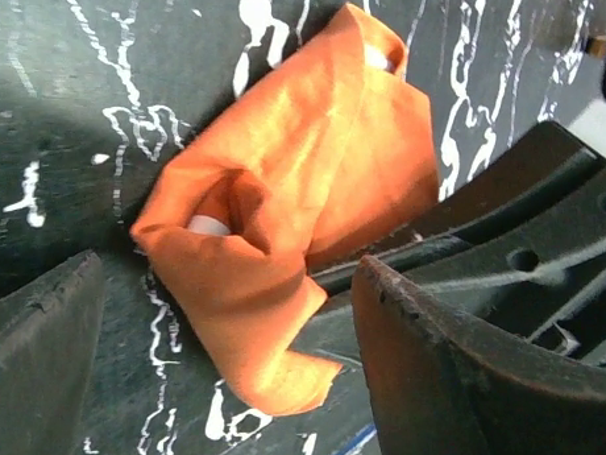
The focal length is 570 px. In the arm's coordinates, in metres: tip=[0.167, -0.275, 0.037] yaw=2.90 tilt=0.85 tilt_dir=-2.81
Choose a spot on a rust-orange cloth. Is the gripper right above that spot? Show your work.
Rust-orange cloth: at (303, 176)
Spot straight below the gripper: (201, 252)
Offset right in the picture: about 0.036 m
Offset up in the picture: about 0.014 m
Picture right, in the arm's axes = (cos(yaw), sin(yaw)) = (cos(2.90), sin(2.90)) = (-0.971, 0.239)
Picture up, in the arm's axes = (-sin(yaw), cos(yaw)) = (-0.239, -0.971)
Move = offset right * picture right + offset up * picture up = 0.036 * (-0.971, 0.239) + 0.014 * (-0.239, -0.971) = (-0.038, -0.005) m
Goal = tip + move = (0.167, -0.275) + (-0.038, -0.005) = (0.129, -0.280) m
Length of the move = sqrt((-0.038)^2 + (-0.005)^2) = 0.038 m
Lined up (within 0.02 m)? 0.038 >= 0.02, so no
